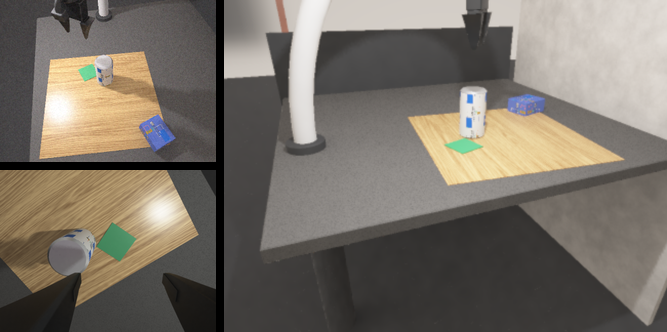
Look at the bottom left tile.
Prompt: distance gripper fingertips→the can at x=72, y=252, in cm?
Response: 12.8

